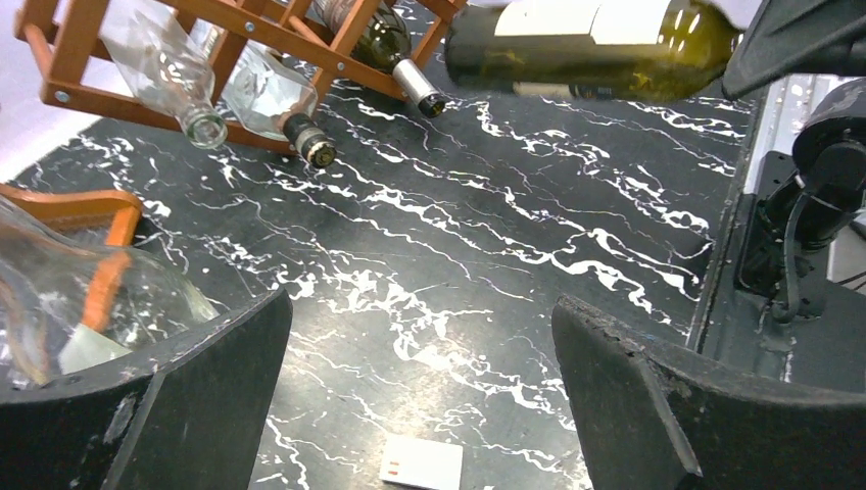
To move the view from the black cap located at 431,106 over to the dark green wine bottle located at 632,50, should the frame pan right or left?
Right.
If this photo were flipped vertically, which side of the black cap located at 431,106 would the dark green wine bottle located at 632,50 appear on, right or left?
Right.
